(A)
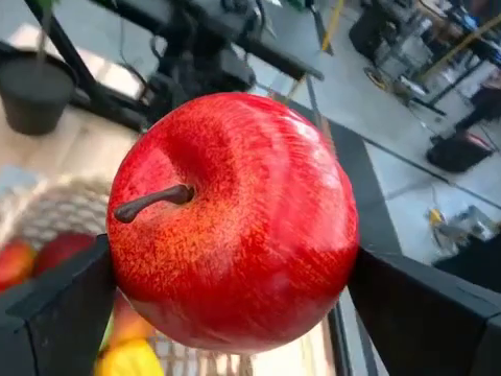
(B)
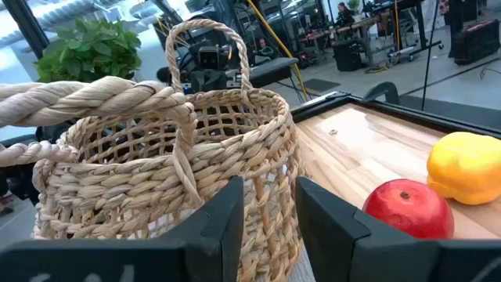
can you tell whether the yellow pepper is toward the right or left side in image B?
Right
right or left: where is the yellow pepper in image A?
Left
